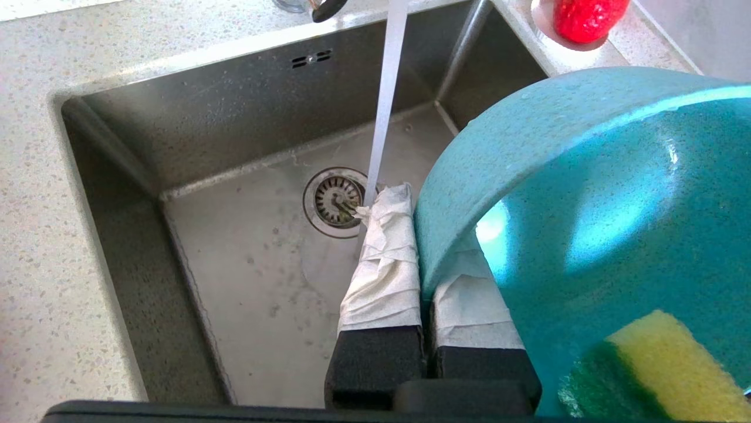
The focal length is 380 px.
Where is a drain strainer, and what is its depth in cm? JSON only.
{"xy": [335, 190], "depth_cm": 59.4}
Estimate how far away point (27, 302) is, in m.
0.27
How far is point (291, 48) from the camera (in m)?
0.42
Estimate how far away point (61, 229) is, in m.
0.29
